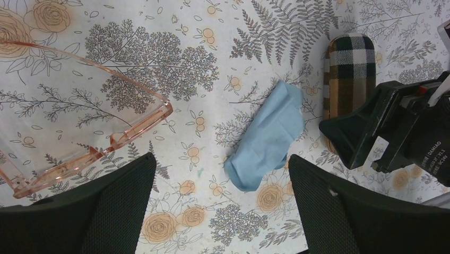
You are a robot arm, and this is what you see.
the small blue cloth length ... 14.8 cm
the plaid case z-depth ... 27.4 cm
